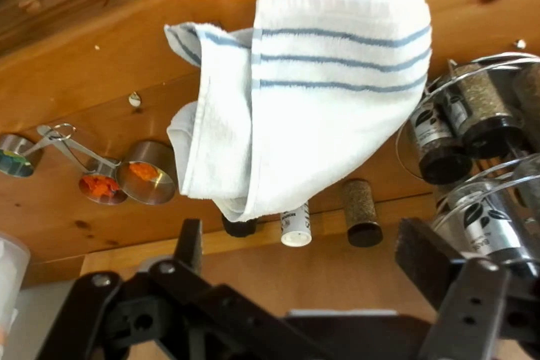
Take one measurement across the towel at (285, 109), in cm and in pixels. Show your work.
True size ≈ 23.1 cm
Edge pixels: (177, 113), (415, 106)
Apparent size = sqrt((415 - 177)^2 + (113 - 106)^2) = 238 px
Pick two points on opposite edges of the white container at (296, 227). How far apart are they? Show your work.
True size ≈ 3.7 cm
Edge pixels: (281, 227), (310, 224)
Apparent size = sqrt((310 - 281)^2 + (227 - 224)^2) = 29 px
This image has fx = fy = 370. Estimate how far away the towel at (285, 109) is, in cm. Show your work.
Distance from the camera = focal length * true size / apparent size = 370 * 23.1 / 238 = 35.9 cm
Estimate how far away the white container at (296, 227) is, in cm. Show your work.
Distance from the camera = focal length * true size / apparent size = 370 * 3.7 / 29 = 47.2 cm
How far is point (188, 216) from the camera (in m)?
0.628
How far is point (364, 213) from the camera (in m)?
0.505
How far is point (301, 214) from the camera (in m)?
0.482
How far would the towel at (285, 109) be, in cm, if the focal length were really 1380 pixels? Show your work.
Distance from the camera = focal length * true size / apparent size = 1380 * 23.1 / 238 = 133.9 cm
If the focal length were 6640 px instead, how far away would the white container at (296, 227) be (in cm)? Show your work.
Distance from the camera = focal length * true size / apparent size = 6640 * 3.7 / 29 = 847.2 cm
